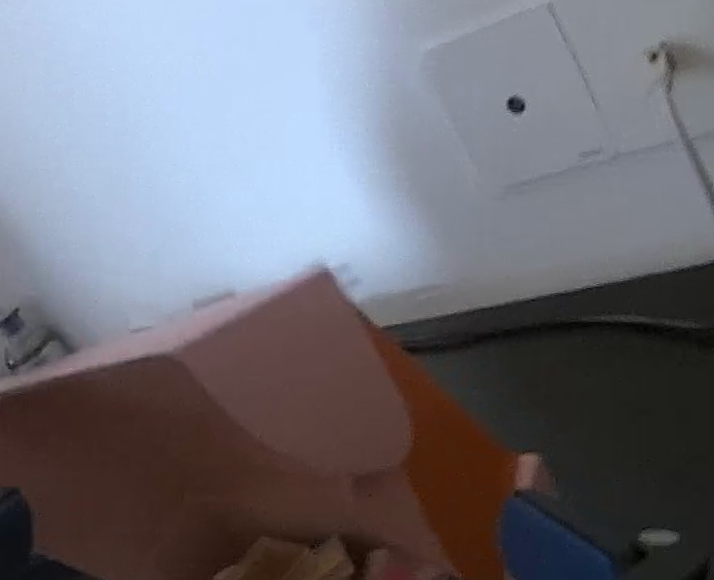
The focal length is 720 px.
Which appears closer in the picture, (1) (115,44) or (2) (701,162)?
(2) (701,162)

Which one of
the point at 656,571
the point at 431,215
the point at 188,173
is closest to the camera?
the point at 656,571

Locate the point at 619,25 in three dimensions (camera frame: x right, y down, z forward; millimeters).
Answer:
(131, -129, 324)

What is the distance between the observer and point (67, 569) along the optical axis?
0.428 m

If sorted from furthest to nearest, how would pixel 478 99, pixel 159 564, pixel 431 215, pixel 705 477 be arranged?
pixel 431 215 → pixel 478 99 → pixel 159 564 → pixel 705 477

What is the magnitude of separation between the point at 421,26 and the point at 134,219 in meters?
0.314

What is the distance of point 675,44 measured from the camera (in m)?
0.315

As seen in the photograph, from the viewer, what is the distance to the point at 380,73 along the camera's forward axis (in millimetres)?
407

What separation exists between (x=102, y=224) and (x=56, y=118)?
4.11 inches

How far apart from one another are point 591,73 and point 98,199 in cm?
41.8

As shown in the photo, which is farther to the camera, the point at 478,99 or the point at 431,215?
the point at 431,215

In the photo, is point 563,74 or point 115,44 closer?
point 563,74

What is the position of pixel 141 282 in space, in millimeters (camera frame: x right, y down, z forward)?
(-192, -7, 629)

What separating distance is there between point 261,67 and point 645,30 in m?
0.236

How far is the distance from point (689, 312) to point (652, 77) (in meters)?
0.117

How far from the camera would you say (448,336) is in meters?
0.434

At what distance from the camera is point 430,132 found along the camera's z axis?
0.416 metres

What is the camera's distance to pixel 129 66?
0.486m

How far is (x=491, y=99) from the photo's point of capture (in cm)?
38.1

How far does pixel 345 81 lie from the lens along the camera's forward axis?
1.380 ft

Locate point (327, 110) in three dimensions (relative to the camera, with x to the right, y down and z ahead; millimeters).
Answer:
(-17, -111, 439)

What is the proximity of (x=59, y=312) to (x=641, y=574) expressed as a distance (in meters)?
0.736

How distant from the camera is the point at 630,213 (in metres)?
0.383
